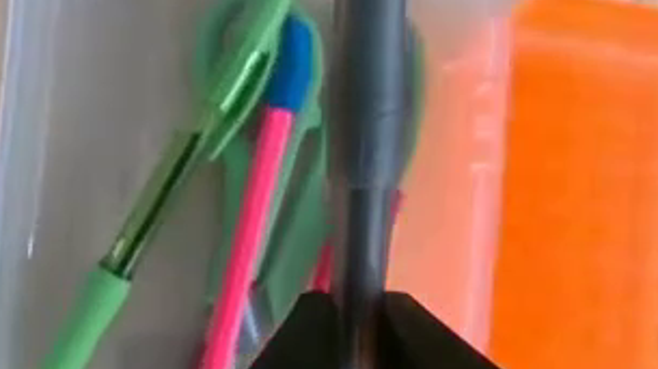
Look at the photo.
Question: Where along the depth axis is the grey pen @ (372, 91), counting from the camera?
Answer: 90 mm.

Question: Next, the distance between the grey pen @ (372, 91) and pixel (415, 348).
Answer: 32 mm.

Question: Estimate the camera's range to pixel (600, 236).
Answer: 252 mm.

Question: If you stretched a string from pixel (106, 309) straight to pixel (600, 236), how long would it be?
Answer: 172 mm.

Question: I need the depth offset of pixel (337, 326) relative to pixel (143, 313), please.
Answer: -97 mm.

